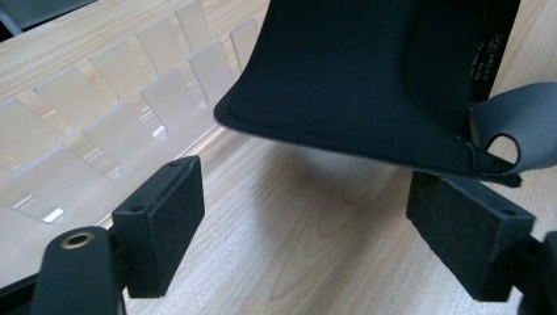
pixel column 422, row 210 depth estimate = 0.11 meters
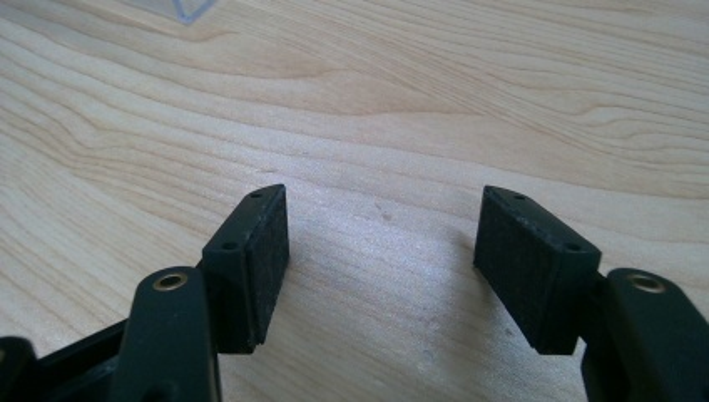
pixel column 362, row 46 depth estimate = 0.15 meters
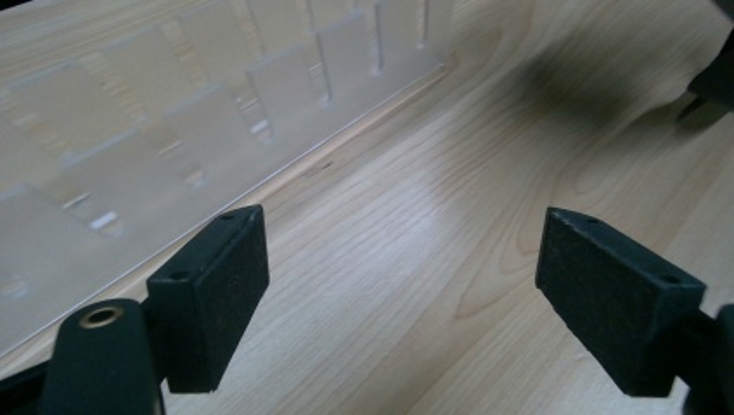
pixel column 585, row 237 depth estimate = 0.09 meters
